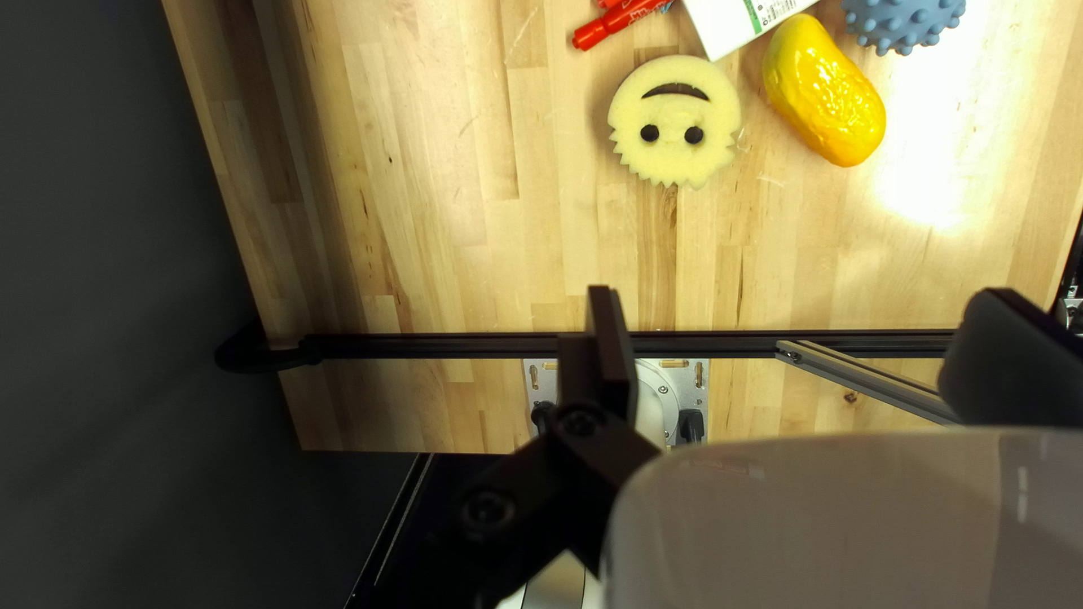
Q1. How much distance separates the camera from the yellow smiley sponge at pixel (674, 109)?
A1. 466 millimeters

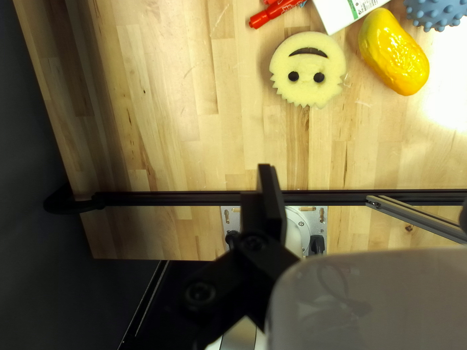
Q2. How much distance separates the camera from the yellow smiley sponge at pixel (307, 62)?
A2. 466 millimeters

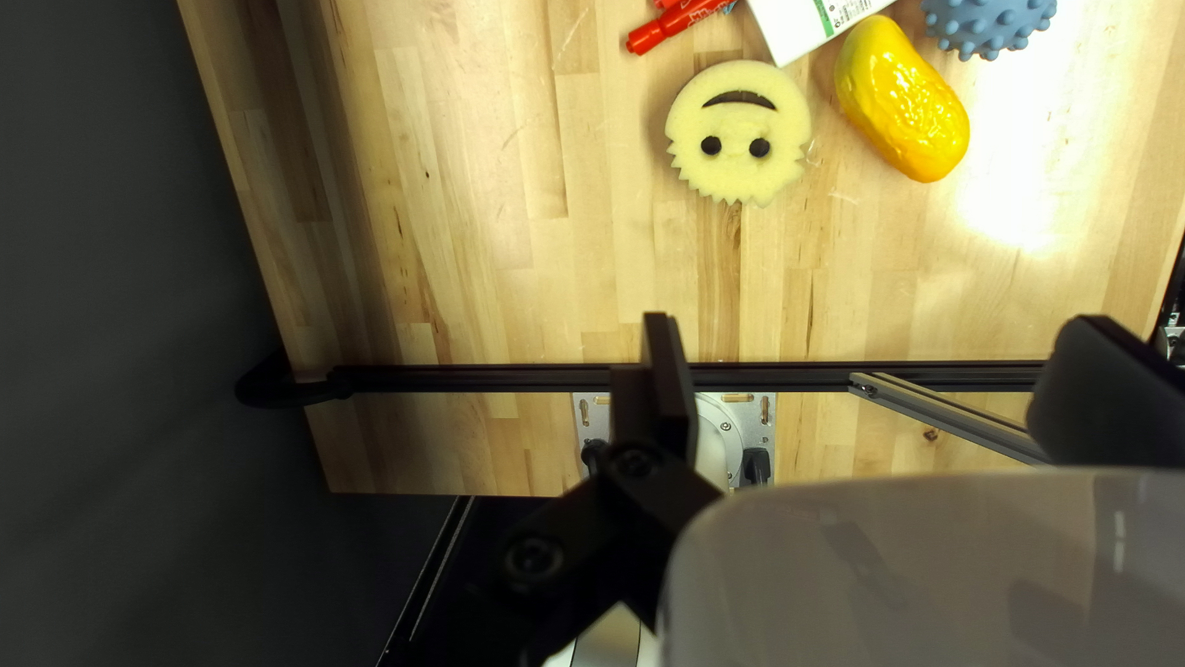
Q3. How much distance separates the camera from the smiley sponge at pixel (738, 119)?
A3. 466 millimeters

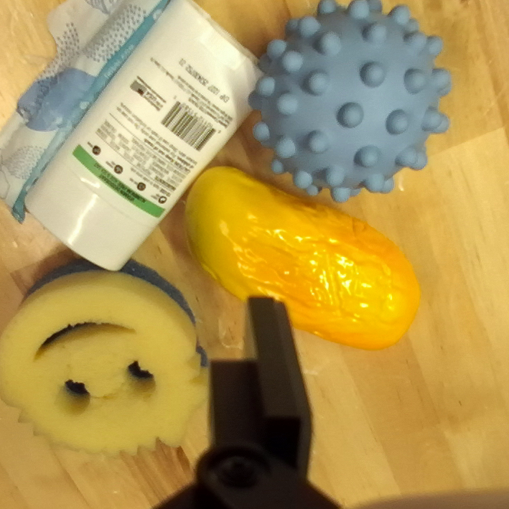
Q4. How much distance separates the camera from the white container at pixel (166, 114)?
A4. 320 millimeters

